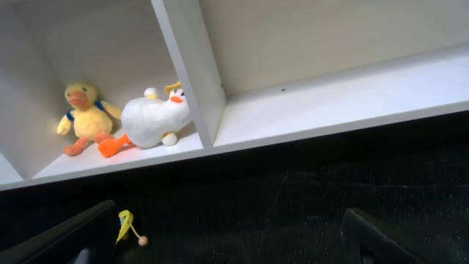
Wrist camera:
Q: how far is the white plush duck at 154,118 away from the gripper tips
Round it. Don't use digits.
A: Twenty-seven centimetres.
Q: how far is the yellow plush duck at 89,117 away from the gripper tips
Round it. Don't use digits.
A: Forty-three centimetres.
